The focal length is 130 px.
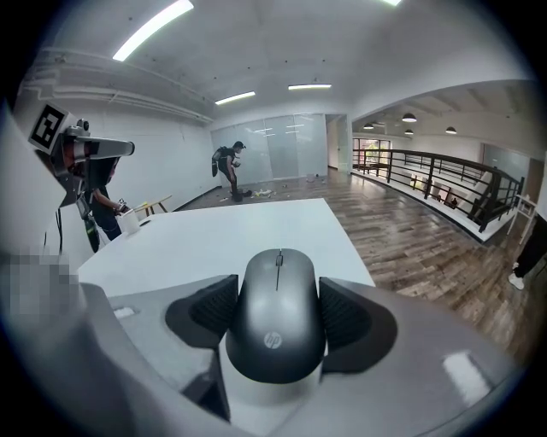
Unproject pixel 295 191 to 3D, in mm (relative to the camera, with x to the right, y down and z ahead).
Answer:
(413, -618, 3040)

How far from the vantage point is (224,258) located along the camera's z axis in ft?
0.73

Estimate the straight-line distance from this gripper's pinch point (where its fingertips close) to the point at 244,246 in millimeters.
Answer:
155

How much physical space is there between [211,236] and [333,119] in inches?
224.66

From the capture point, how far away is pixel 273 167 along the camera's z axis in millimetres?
4472

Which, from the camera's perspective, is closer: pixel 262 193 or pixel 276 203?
pixel 276 203

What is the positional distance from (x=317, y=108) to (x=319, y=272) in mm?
5048

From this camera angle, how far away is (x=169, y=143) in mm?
2551

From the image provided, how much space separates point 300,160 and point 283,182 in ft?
3.48

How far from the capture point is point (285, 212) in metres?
0.36

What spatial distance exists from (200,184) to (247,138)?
89.37 inches

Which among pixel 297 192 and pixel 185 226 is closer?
pixel 185 226

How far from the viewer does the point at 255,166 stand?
4.50m

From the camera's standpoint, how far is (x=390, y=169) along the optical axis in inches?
98.56

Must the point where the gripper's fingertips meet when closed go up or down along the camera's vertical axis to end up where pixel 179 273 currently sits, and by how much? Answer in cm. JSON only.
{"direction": "down", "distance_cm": 5.0}

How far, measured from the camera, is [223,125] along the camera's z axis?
387.1cm

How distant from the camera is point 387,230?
4.114 feet

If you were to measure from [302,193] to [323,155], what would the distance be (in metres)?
2.31

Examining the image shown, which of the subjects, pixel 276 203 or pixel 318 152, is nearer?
pixel 276 203

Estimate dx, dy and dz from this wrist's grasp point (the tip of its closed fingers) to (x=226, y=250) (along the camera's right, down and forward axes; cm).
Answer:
(-9.6, 1.3, 13.5)

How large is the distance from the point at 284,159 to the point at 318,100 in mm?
2354

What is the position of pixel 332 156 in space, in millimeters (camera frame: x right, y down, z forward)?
(2417, -2730, 5239)

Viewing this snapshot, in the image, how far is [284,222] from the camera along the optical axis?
0.31 metres

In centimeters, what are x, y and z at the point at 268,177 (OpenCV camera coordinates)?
(-34.1, -149.0, 463.5)

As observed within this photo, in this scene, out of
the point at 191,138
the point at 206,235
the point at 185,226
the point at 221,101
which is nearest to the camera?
the point at 206,235

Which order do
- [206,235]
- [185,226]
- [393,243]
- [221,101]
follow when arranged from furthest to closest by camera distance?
[221,101] > [393,243] > [185,226] > [206,235]

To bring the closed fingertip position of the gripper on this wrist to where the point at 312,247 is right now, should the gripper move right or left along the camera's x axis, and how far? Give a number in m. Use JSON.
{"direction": "right", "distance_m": 0.068}
